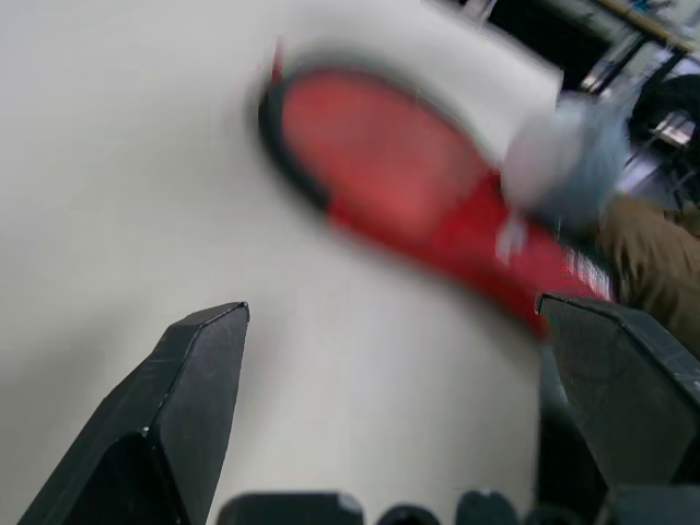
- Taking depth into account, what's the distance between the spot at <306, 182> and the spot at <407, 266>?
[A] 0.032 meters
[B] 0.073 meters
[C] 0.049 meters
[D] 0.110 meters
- B
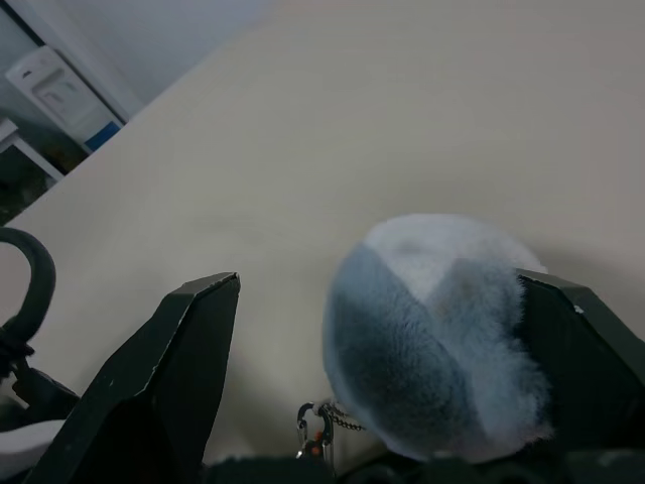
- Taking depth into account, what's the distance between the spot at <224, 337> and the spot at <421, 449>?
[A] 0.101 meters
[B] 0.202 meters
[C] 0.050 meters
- C
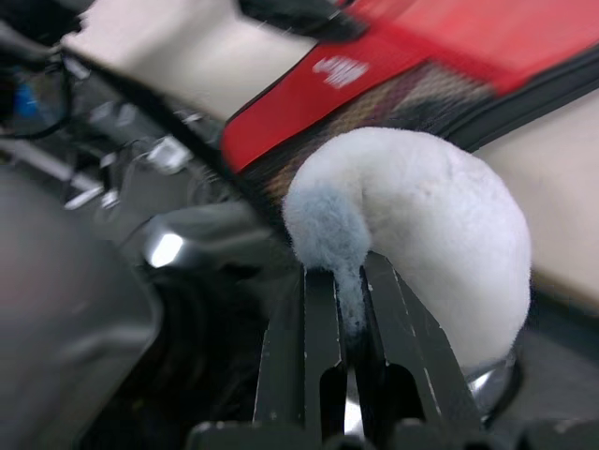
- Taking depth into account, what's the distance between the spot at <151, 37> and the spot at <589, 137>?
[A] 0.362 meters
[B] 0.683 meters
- A
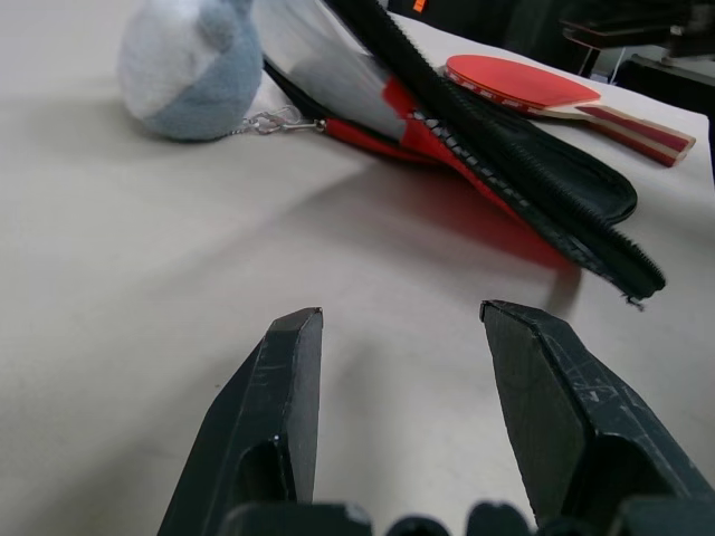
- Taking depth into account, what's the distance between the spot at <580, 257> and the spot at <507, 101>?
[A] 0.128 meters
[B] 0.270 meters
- B
